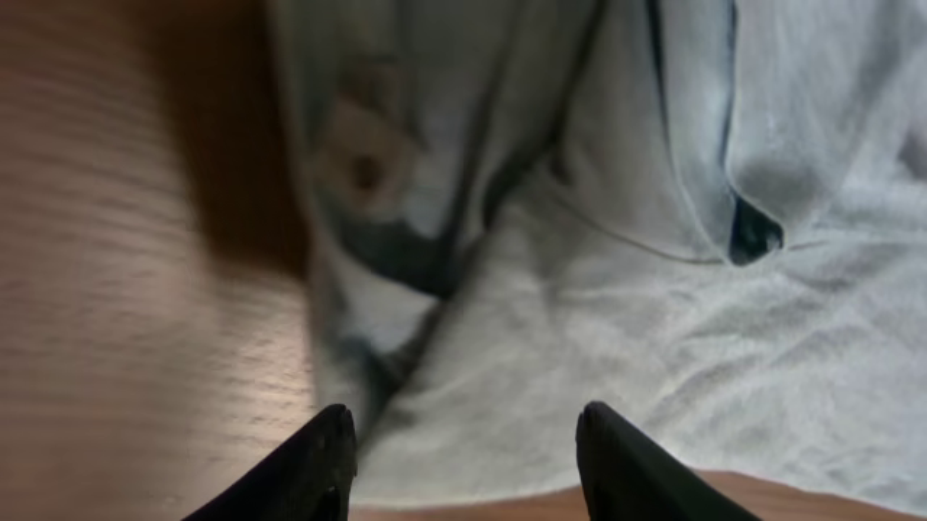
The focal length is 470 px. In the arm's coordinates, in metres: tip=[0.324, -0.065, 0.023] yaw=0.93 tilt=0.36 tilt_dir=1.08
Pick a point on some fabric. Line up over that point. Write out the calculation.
Fabric: at (642, 248)
Spot straight below the gripper: (418, 339)
Gap right in the image ≈ 0.067 m
Gap up in the image ≈ 0.019 m
Image right, in the arm's axes = (cos(yaw), sin(yaw)) = (cos(0.93), sin(0.93)) = (0.598, 0.802)
Image up, in the arm's axes = (-sin(yaw), cos(yaw)) = (-0.802, 0.598)
Move = gap right * image right + gap up * image up = 0.067 * (0.598, 0.802) + 0.019 * (-0.802, 0.598) = (0.025, 0.065) m
Goal = tip + move = (0.324, -0.065) + (0.025, 0.065) = (0.349, 0.000) m
Distance to move = sqrt(0.025^2 + 0.065^2) = 0.070 m
Lined up already (within 0.02 m)? 0.070 >= 0.02, so no
